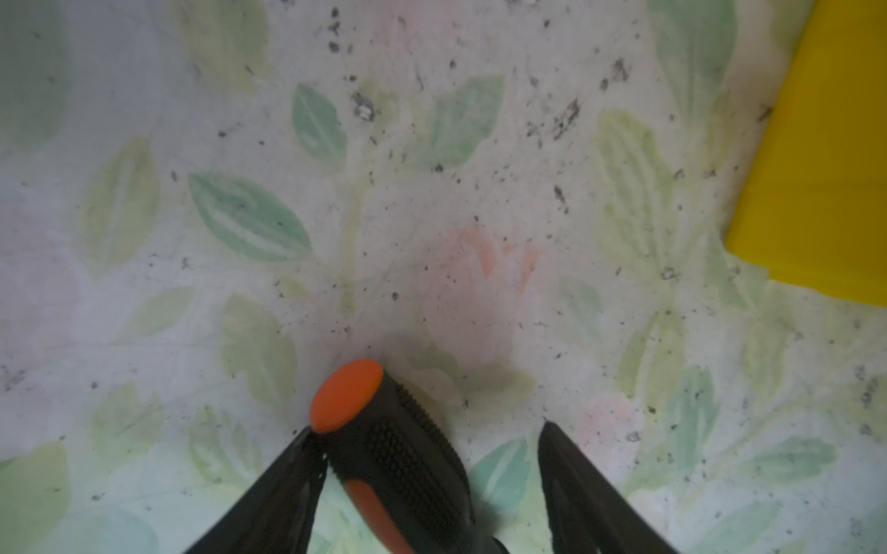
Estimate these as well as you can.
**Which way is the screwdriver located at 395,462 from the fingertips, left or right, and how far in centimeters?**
left 0.9 cm

